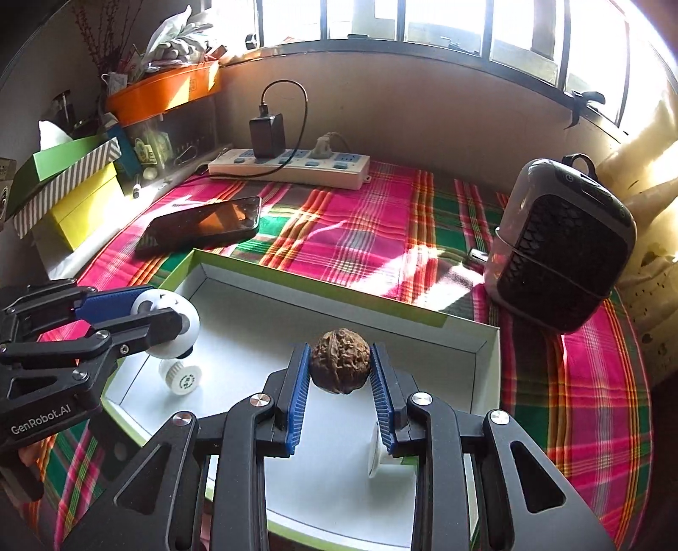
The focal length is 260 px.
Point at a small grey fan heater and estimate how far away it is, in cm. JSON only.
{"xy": [542, 280], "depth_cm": 15.2}
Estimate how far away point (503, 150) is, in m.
0.325
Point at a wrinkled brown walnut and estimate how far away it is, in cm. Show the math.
Position in the image: (340, 358)
Endpoints: (310, 361), (369, 361)
Span in the image = 369 - 310 = 59 px
Actual span ≈ 2.5 cm
Distance = focal length * actual span / span in the image = 260 * 2.5 / 59 = 11.0 cm
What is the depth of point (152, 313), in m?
0.109
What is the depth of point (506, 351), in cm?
17.2
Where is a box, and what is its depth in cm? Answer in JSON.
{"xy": [323, 502], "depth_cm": 10.8}
